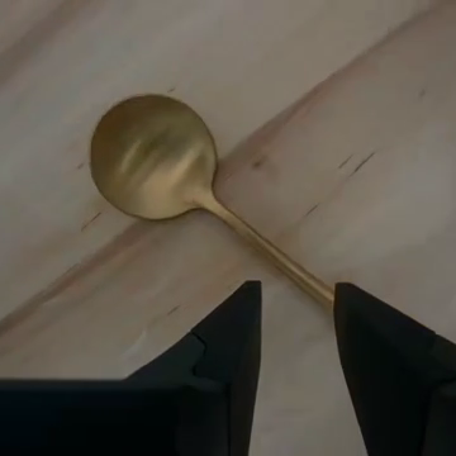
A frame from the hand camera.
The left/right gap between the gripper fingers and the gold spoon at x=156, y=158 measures 4 centimetres to the left.
